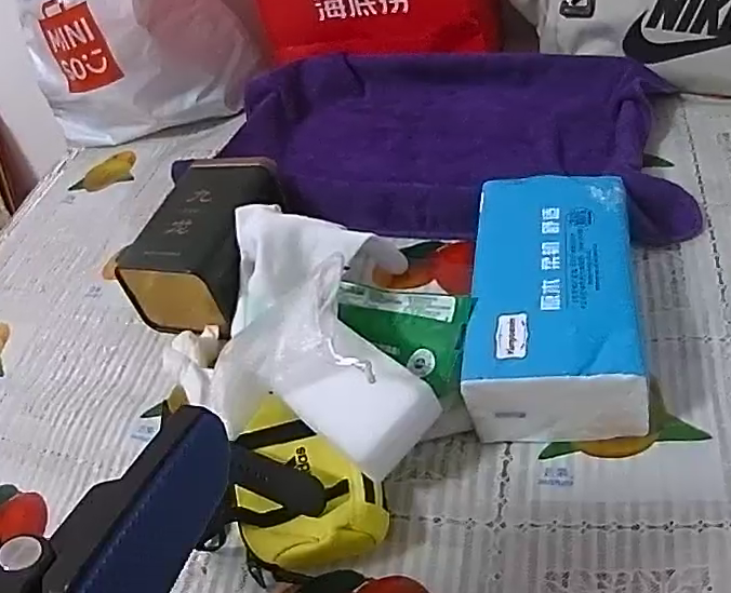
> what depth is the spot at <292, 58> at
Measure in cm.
66.0
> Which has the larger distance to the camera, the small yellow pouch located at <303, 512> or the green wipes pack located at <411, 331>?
green wipes pack
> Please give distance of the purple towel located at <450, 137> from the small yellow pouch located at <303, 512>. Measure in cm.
34.9
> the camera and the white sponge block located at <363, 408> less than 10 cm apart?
no
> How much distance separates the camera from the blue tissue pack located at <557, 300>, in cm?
31.7
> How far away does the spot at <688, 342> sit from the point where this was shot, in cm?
34.6
